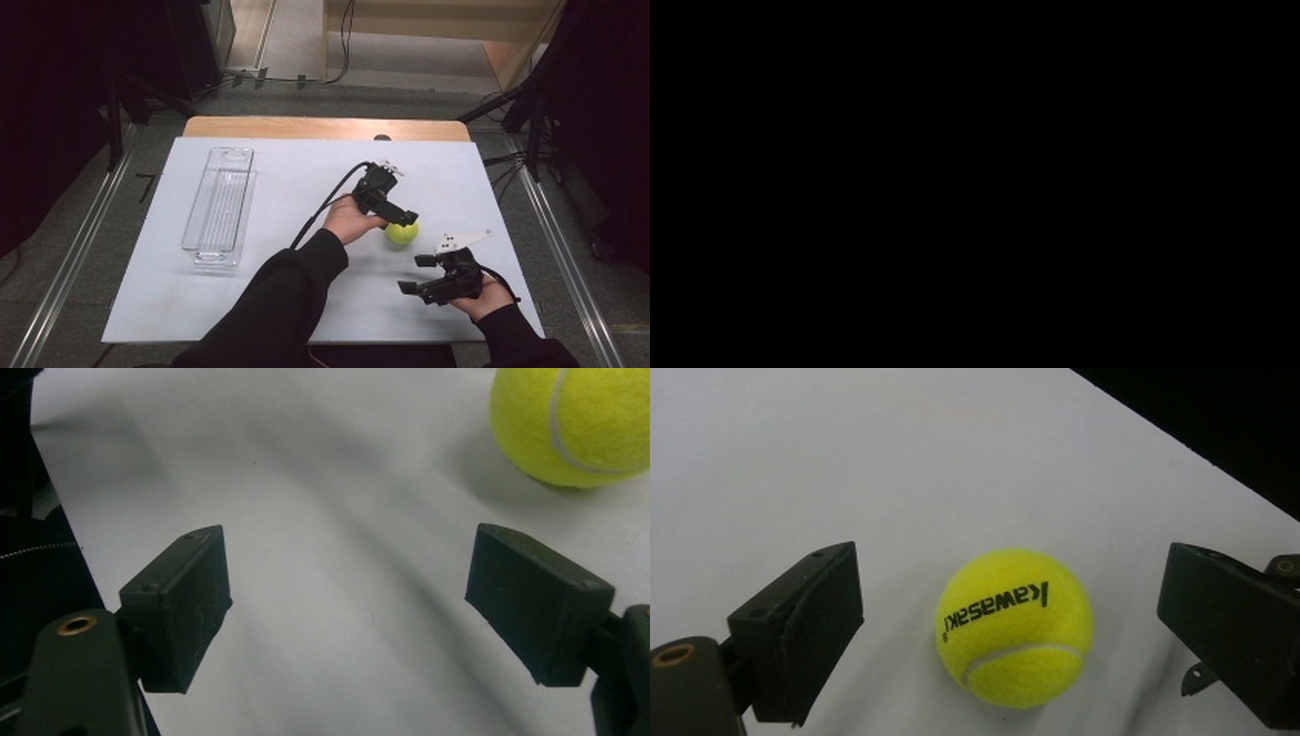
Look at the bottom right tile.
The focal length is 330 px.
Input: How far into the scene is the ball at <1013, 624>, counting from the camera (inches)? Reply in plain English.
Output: From the viewpoint of this photo, the ball at <1013, 624> is 4.5 in away.
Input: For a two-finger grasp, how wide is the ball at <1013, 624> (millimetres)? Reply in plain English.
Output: The width across the ball at <1013, 624> works out to 59 mm.
